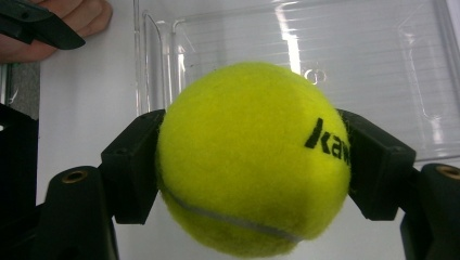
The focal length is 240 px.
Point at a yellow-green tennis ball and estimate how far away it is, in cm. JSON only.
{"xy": [253, 152], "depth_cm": 6.5}
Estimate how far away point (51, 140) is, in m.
0.23
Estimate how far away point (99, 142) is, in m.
0.22
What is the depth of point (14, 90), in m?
0.97
